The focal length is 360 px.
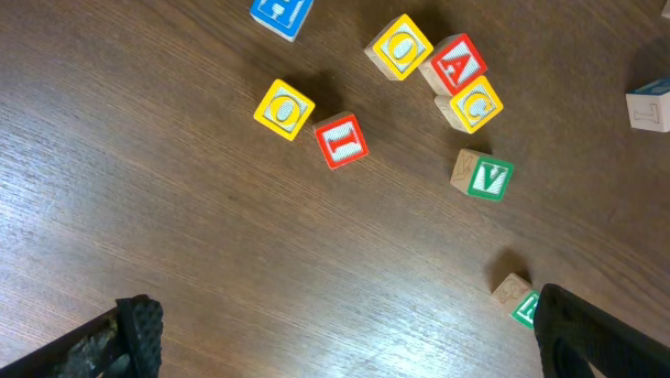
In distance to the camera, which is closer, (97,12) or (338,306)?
(97,12)

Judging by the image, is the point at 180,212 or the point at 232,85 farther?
the point at 180,212

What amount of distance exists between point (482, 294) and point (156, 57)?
33.2 cm

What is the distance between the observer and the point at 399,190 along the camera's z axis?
0.292m

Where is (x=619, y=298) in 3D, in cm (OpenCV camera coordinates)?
(28.1, 10.7, 34.7)

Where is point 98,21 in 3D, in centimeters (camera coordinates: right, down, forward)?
(-15.7, -11.1, 23.5)

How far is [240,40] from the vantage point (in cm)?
24.8

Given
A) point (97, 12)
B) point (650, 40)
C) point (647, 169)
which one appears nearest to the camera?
point (97, 12)

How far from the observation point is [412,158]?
0.285 metres

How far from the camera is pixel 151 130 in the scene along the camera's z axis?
0.850 ft

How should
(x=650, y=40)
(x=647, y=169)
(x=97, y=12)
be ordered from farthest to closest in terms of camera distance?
1. (x=647, y=169)
2. (x=650, y=40)
3. (x=97, y=12)

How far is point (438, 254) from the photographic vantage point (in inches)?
12.33

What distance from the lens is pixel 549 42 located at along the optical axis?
0.882 feet

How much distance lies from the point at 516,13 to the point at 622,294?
0.951 ft

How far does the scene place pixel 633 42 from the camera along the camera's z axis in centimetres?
27.5

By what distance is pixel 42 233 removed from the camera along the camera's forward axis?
273 millimetres

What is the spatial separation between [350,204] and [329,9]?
0.476 ft

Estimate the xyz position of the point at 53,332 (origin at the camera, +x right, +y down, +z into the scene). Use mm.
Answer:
(-235, 119, 297)

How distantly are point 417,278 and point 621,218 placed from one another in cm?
19.5

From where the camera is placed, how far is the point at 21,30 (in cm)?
23.3

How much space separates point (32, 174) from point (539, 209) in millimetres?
405

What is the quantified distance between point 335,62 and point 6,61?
22.0 centimetres
